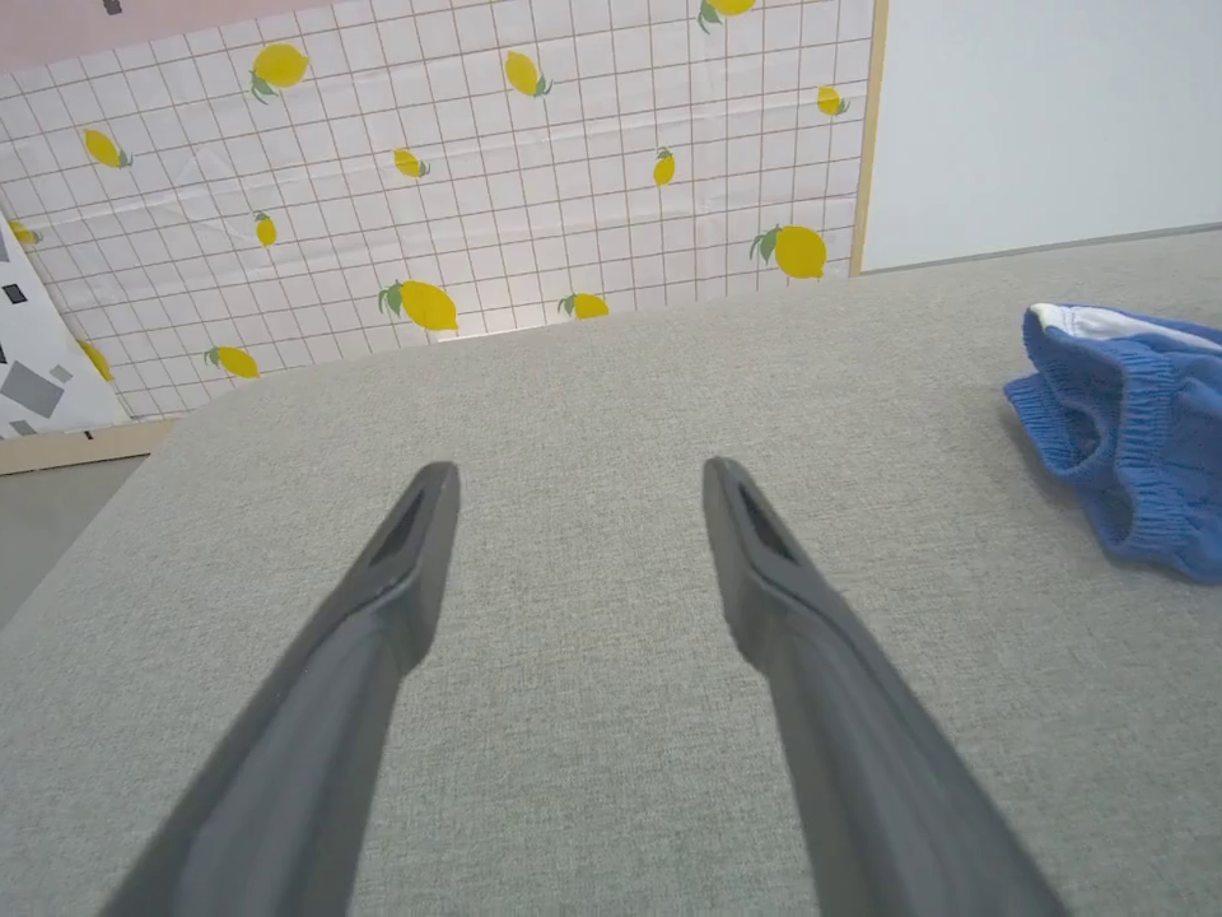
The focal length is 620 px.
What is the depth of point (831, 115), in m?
0.85
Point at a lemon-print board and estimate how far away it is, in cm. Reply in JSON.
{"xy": [322, 182], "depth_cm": 87.4}
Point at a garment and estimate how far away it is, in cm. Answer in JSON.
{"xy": [1199, 424], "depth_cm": 20.1}
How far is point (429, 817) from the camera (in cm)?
19.6
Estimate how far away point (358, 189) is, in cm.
88.0
